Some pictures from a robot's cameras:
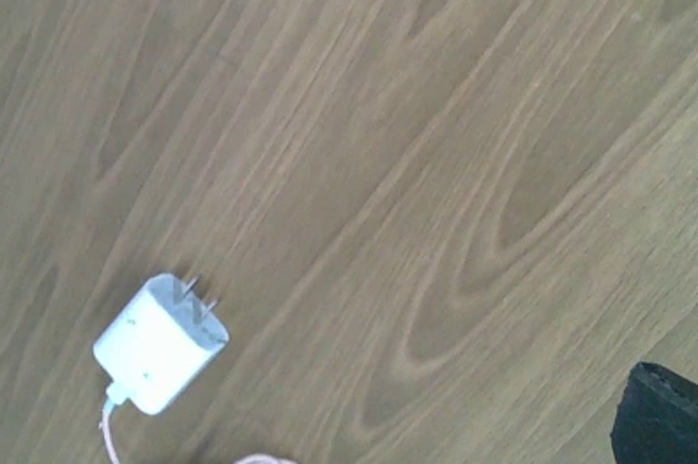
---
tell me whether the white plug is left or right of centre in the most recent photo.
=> left
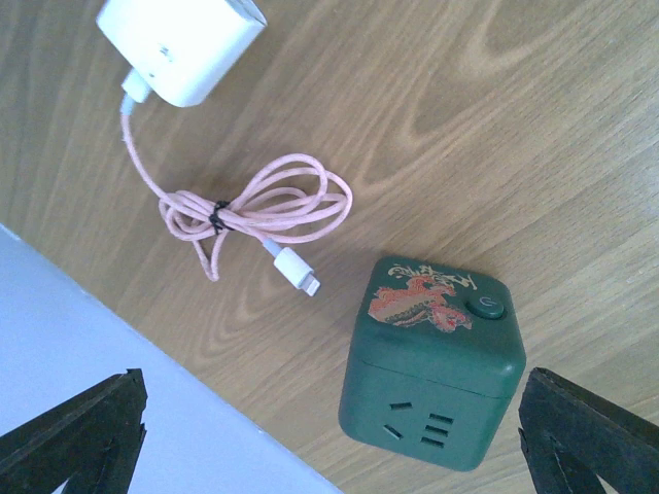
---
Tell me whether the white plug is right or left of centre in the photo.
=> left
